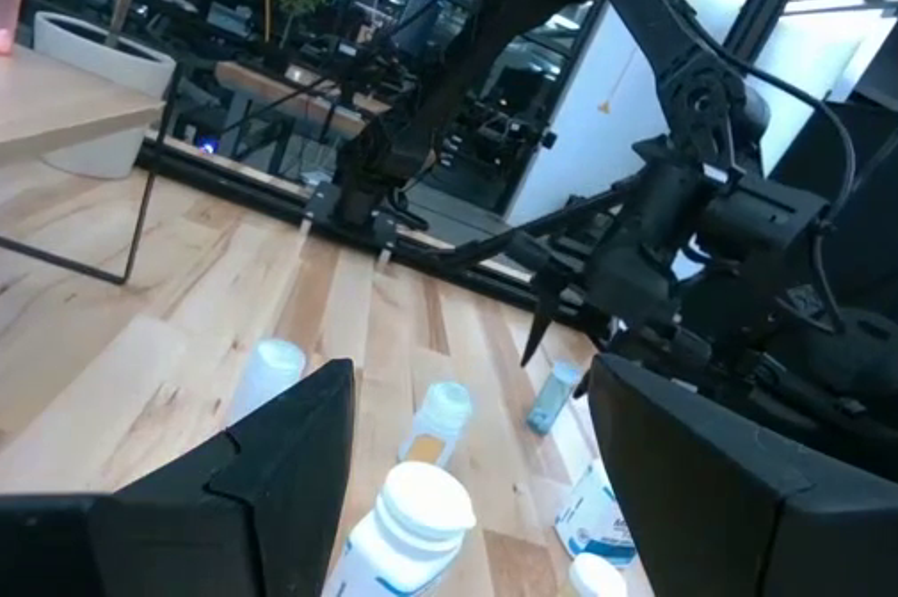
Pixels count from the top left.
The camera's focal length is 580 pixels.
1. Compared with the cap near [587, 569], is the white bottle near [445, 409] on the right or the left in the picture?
left
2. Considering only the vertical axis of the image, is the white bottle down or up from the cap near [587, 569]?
up
